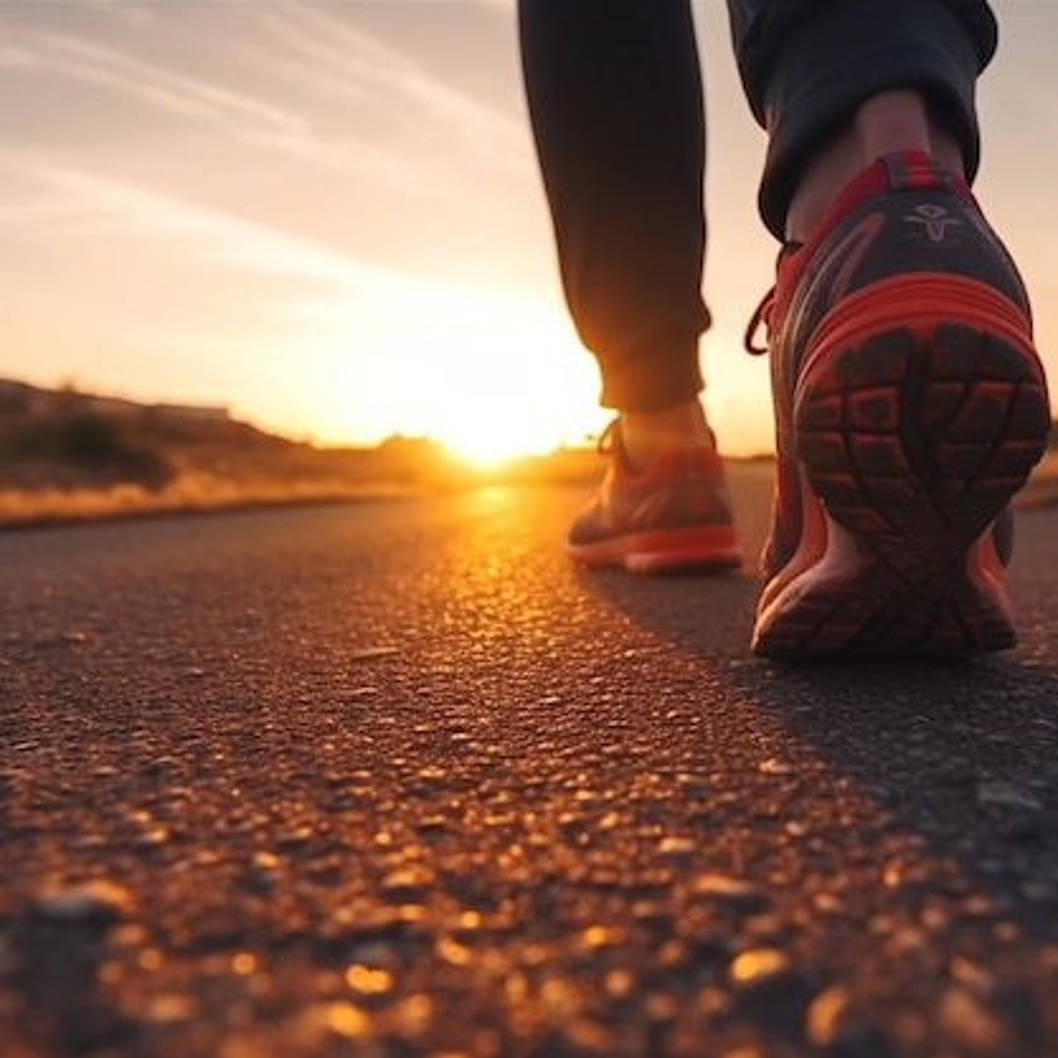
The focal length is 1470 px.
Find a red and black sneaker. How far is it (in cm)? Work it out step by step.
Pixel: (896, 422)
Opposite edges: (881, 655), (917, 153)
Apparent size = sqrt((917 - 881)^2 + (655 - 153)^2) = 503 px
True size: about 21.0 cm
Distance = focal length * true size / apparent size = 1470 * 21.0 / 503 = 61.4 cm
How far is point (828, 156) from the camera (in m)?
0.688
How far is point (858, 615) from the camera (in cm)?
65.7
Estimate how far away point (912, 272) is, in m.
0.602
